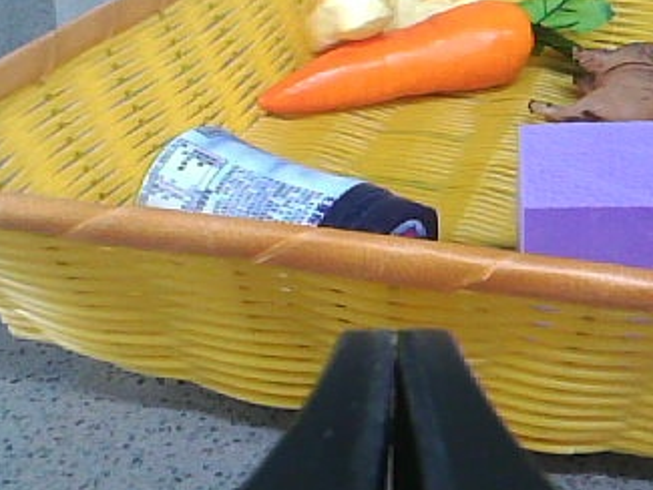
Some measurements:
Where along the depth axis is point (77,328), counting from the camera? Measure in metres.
approximately 0.268 m
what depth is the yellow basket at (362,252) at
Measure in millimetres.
approximately 211 mm
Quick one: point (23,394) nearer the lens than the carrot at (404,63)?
yes
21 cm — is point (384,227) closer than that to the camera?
no
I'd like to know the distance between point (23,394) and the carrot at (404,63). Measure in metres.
approximately 0.231 m
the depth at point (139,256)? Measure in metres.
approximately 0.230 m
